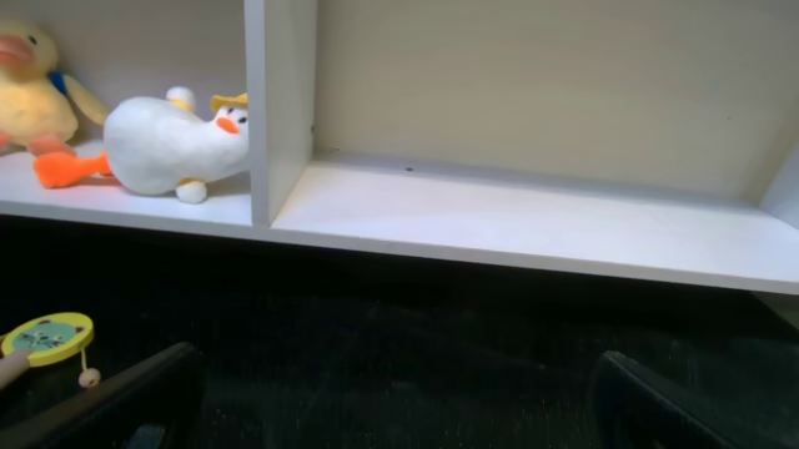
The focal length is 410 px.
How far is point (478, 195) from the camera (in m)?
0.419
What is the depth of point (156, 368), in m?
0.081
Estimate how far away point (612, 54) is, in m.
0.433
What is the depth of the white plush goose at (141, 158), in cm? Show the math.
True size: about 7.3 cm
Endpoints: (138, 192), (147, 98)
Size in the image = sqrt((147 - 138)^2 + (192 - 98)^2) = 94 px
Depth = focal length * true size / size in the image = 410 * 7.3 / 94 = 31.8 cm
